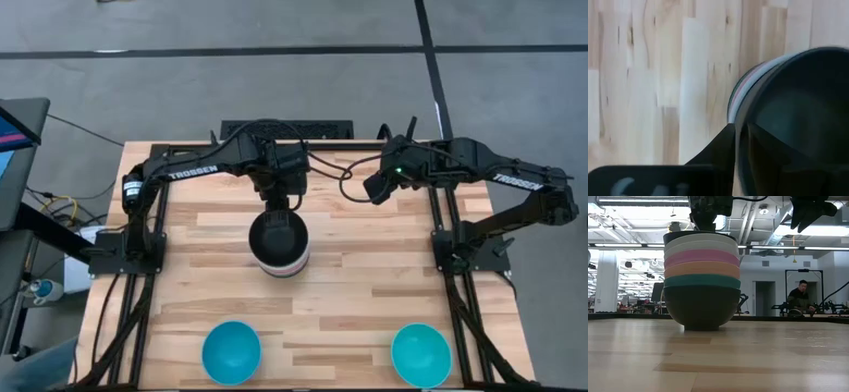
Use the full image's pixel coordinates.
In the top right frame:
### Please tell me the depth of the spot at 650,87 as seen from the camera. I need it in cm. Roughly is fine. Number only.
30

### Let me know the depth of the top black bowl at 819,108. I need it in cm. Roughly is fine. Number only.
18

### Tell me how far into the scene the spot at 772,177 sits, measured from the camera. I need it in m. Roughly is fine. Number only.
0.06

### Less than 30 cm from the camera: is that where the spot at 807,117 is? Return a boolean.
True

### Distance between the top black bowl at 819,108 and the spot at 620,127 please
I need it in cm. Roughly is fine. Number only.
30

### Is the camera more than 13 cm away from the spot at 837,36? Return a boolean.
True

